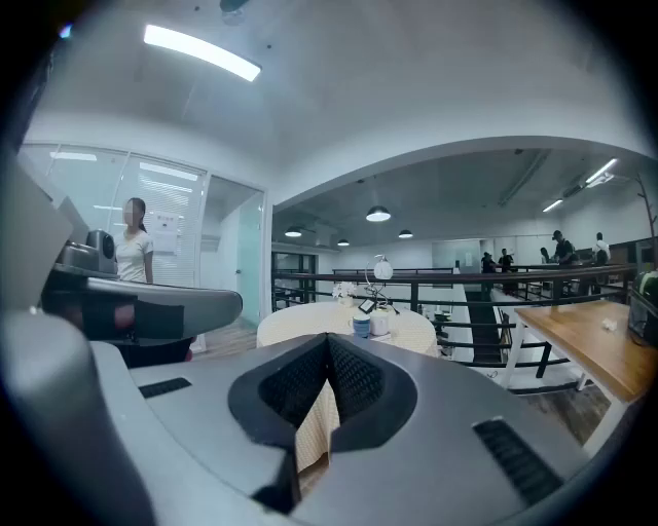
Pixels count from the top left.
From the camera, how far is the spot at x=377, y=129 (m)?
About 1.342 meters.
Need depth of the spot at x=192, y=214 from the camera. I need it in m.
Around 1.479 meters.
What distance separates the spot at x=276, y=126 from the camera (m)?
About 1.850 meters.
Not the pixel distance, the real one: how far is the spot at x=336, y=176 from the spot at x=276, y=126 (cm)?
138.1 centimeters
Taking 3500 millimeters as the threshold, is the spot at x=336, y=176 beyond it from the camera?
nope
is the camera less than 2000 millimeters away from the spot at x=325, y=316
yep
